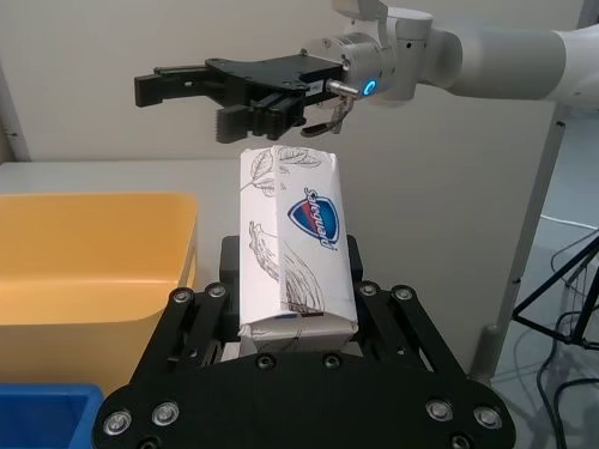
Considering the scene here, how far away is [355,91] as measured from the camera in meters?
0.367

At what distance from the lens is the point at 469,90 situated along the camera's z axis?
426 millimetres

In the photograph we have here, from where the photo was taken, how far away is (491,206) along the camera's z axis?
887mm

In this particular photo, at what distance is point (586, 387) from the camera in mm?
1281

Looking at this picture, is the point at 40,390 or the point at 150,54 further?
the point at 150,54

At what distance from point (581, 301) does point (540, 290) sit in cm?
43.2

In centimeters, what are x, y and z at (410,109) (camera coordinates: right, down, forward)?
(18.0, -18.8, 77.4)

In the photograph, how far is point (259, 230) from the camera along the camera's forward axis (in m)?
0.148

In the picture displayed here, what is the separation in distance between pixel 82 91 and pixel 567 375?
1355 mm

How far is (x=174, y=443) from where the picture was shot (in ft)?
0.329

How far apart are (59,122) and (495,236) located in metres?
0.811

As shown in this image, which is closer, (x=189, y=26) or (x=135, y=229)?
(x=135, y=229)

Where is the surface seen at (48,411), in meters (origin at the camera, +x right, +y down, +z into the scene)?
(-0.186, 0.139, 0.343)

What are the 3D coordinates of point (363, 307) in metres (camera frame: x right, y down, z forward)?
(0.019, 0.025, 0.147)

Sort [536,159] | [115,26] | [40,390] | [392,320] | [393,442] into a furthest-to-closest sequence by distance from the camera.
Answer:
1. [536,159]
2. [115,26]
3. [40,390]
4. [392,320]
5. [393,442]

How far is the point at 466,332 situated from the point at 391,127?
523 mm

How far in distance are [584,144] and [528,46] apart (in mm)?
2609

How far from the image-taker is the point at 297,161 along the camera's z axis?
15.8 centimetres

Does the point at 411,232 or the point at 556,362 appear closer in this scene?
the point at 411,232

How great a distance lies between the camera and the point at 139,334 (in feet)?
1.075

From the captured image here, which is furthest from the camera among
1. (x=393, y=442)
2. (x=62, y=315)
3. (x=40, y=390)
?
(x=62, y=315)

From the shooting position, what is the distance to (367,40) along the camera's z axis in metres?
0.382

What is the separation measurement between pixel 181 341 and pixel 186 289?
1.8cm
